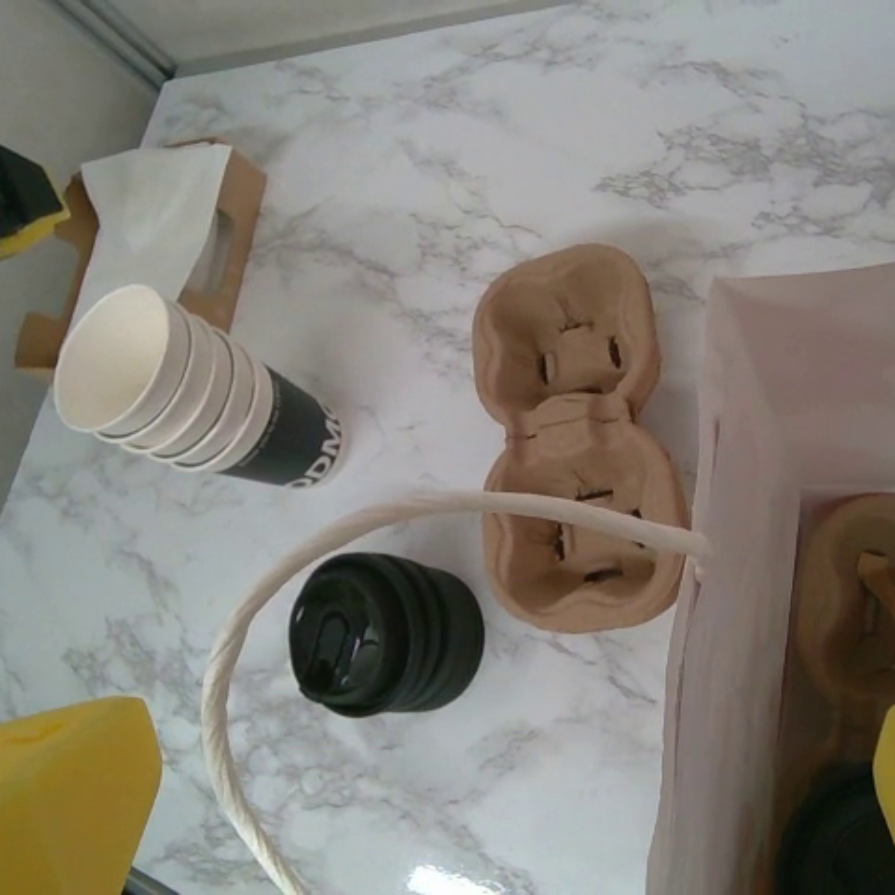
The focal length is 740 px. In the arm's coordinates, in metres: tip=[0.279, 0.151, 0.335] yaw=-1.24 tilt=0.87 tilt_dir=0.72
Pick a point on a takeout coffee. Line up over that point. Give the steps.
Takeout coffee: pixel (821, 849)
Where the gripper would land: (708, 730)
Gap right in the image ≈ 0.021 m
Gap up in the image ≈ -0.037 m
Image right, in the arm's axes = (cos(yaw), sin(yaw)) = (cos(-1.24), sin(-1.24)) = (0.325, -0.946)
Image up, in the arm's axes = (-sin(yaw), cos(yaw)) = (0.946, 0.325)
Move = gap right × image right + gap up × image up = 0.021 × (0.325, -0.946) + (-0.037) × (0.946, 0.325) = (-0.028, -0.032) m
Goal = tip + move = (0.279, 0.151) + (-0.028, -0.032) = (0.251, 0.119) m
Length of the move = √((-0.028)² + (-0.032)²) = 0.043 m
Lined up before moving (within 0.02 m)? 0.043 ≥ 0.02, so no
